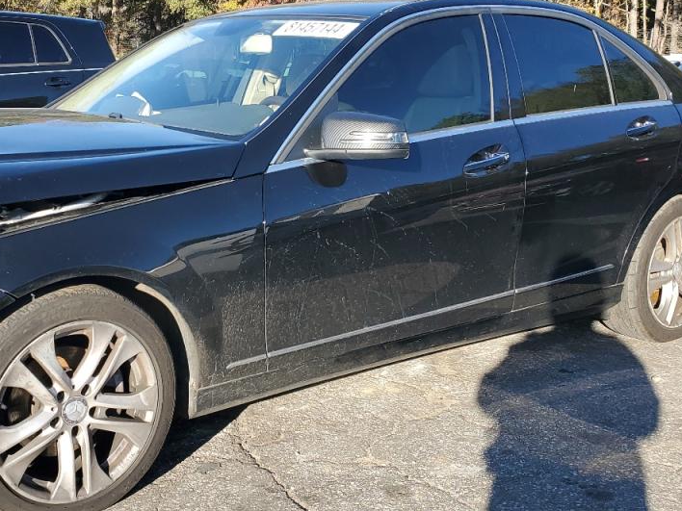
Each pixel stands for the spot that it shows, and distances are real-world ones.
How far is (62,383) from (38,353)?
127 mm

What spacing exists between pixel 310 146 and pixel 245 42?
2.81 ft

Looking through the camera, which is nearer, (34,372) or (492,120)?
(34,372)

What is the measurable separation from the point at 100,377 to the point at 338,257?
989mm

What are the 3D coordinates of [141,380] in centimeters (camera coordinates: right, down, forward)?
(-65, 41, 298)

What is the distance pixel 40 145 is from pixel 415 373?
7.04ft

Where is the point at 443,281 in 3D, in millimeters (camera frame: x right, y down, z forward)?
(402, 103, 3787)

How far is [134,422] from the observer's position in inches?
117

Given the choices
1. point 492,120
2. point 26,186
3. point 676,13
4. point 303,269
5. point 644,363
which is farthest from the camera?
point 676,13

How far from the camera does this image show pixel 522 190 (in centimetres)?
400

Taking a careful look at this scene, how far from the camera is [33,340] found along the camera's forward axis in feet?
8.80

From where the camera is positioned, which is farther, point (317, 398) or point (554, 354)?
point (554, 354)

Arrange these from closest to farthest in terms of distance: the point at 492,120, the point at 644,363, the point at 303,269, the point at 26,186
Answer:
the point at 26,186, the point at 303,269, the point at 492,120, the point at 644,363

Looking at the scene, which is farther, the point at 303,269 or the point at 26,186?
the point at 303,269

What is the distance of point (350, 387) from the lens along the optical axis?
419 cm

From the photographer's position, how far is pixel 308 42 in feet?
12.2

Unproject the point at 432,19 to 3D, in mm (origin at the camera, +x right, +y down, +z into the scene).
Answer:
(373, -974, 3912)

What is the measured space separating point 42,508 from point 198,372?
0.66m

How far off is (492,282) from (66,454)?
195 cm

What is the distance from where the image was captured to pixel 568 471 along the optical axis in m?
3.47

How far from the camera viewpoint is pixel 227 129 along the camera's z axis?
11.1ft

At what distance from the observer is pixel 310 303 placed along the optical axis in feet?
11.0

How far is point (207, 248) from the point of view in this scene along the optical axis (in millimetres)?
3020
